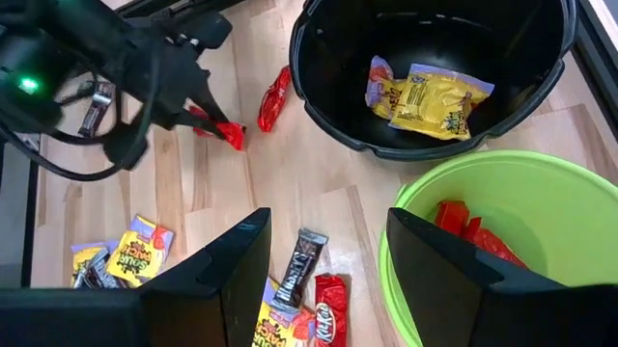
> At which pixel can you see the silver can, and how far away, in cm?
No silver can in this image
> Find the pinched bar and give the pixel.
(234, 136)
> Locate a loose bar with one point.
(272, 99)
